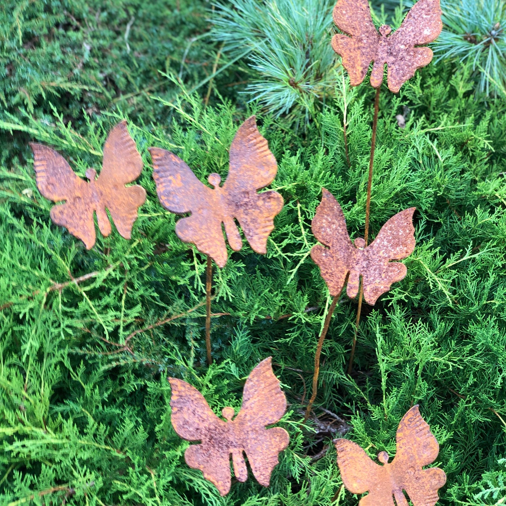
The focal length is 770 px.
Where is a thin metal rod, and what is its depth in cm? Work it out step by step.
Location: (366, 232)
Edges: (349, 374), (380, 86)
Apparent span = sqrt((380 - 349)^2 + (374 - 86)^2) = 290 px
Real span: about 25.7 cm
Depth = focal length * real span / apparent span = 770 * 25.7 / 290 = 68.2 cm
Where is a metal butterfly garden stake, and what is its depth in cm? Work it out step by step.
Location: (222, 203)
Edges: (208, 362), (248, 118)
Apparent span = sqrt((248 - 208)^2 + (362 - 118)^2) = 247 px
Real span: about 18.7 cm
Depth = focal length * real span / apparent span = 770 * 18.7 / 247 = 58.3 cm
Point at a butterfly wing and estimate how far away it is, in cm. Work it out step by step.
Location: (247, 185)
Edges: (247, 119), (257, 252)
Apparent span = sqrt((257 - 247)^2 + (252 - 119)^2) = 133 px
Real span: about 10.2 cm
Depth = focal length * real span / apparent span = 770 * 10.2 / 133 = 59.1 cm
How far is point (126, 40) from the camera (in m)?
0.90
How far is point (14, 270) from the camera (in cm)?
69.7
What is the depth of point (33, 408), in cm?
63.8
